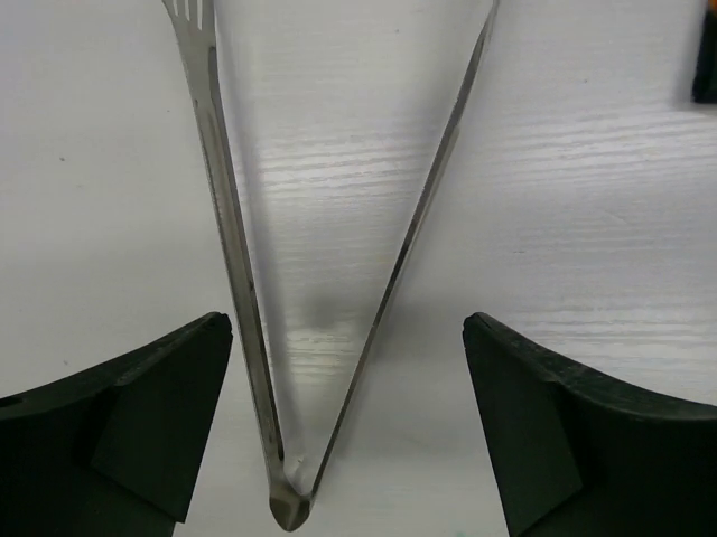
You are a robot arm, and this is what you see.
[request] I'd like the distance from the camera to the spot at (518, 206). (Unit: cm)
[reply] 18.1 cm
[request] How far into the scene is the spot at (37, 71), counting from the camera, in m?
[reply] 0.202 m
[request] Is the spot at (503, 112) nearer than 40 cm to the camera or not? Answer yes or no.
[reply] yes
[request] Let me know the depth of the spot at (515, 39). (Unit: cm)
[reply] 17.2 cm
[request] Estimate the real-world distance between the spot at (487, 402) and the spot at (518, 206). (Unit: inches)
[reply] 3.6 in
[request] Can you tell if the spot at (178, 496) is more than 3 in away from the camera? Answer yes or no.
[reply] yes
